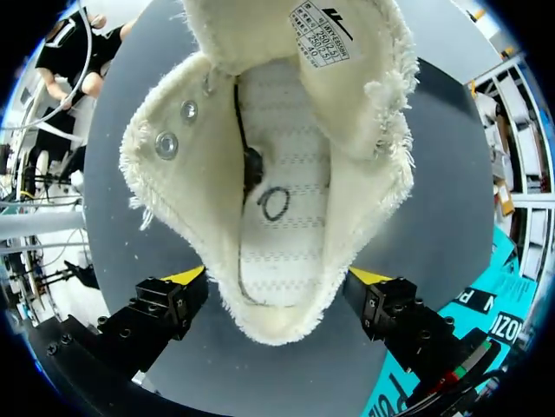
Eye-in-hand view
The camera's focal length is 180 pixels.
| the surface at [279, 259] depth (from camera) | 13.3 centimeters |
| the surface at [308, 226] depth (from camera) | 13.4 centimeters |
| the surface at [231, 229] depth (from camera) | 11.4 centimeters |
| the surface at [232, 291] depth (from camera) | 9.8 centimeters |
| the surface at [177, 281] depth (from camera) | 7.2 centimeters |
